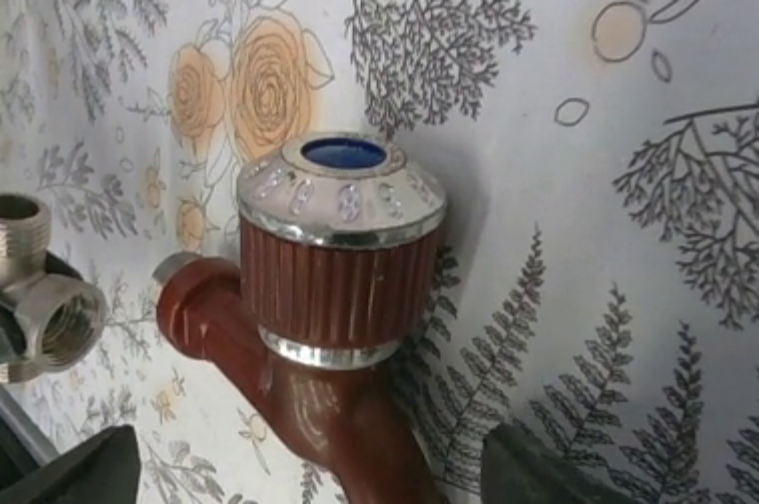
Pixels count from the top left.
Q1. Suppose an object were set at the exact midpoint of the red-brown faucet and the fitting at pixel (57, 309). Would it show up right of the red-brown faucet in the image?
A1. no

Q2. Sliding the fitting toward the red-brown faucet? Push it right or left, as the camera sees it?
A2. right

